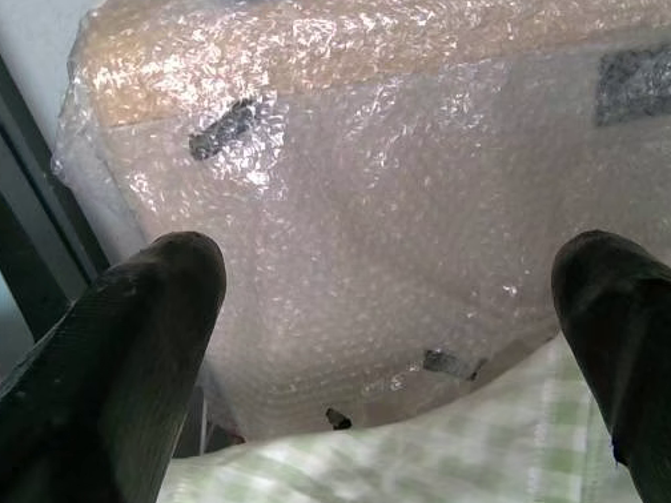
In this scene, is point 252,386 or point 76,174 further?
point 252,386

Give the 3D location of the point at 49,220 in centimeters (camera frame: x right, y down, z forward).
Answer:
(-47.9, -5.3, 92.0)

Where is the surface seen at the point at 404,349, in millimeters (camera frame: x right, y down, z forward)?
(52, 74, 412)

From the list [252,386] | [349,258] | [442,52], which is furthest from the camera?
[252,386]

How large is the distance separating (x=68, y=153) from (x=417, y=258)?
25.1cm

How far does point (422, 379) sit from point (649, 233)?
20.2 centimetres

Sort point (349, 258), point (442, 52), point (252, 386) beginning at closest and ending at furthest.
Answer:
1. point (442, 52)
2. point (349, 258)
3. point (252, 386)

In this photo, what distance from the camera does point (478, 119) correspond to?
1.113 ft

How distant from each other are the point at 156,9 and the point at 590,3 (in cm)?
26.4

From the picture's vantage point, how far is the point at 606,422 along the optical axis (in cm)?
8.6

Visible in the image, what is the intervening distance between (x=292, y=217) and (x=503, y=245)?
0.153 m

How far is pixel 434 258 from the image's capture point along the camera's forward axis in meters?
0.385

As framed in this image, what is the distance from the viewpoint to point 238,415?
48.0 centimetres

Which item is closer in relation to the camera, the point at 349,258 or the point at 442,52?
the point at 442,52

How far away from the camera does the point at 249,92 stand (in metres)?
0.333

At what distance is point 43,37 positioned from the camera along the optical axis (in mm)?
820

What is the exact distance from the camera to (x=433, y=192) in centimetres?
36.1

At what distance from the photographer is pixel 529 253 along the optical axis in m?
0.389

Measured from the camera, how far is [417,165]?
1.154ft

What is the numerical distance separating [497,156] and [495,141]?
10mm

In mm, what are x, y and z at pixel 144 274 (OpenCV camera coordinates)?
(-27, 3, 78)

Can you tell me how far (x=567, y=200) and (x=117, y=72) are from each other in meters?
0.311
